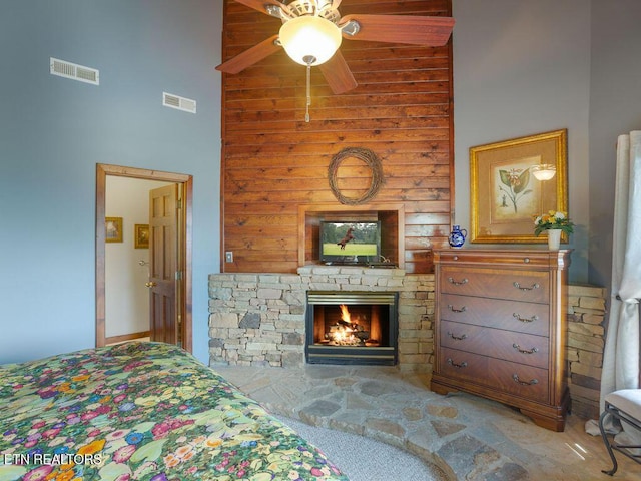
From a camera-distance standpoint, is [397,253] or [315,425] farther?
[397,253]

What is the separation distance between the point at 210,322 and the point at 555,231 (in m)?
3.24

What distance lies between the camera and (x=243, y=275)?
3.44m

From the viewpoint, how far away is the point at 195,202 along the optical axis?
346 cm

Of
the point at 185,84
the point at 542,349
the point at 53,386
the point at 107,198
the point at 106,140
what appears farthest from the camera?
the point at 107,198

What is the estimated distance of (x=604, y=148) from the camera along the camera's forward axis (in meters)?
2.45

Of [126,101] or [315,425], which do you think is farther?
[126,101]

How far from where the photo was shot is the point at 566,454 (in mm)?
1986

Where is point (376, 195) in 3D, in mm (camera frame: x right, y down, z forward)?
(583, -468, 3416)

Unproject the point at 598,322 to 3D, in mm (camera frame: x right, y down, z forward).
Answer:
(2020, 593, 2367)

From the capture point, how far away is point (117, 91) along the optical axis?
2.92 metres

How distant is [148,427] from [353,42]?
378cm

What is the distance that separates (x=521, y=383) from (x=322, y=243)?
209 cm

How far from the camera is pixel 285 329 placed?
3.39 m

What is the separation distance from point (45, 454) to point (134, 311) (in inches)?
173

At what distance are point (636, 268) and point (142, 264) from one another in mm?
5363

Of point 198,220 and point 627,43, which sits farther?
point 198,220

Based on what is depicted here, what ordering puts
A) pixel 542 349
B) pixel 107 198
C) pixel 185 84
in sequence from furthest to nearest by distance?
pixel 107 198, pixel 185 84, pixel 542 349

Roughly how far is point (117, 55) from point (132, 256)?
2764 mm

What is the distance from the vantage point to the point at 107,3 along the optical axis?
2.89 meters

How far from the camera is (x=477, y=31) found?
3162mm

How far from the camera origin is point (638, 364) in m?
2.05

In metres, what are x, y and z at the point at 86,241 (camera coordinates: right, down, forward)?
(-1.99, 0.00, 2.77)
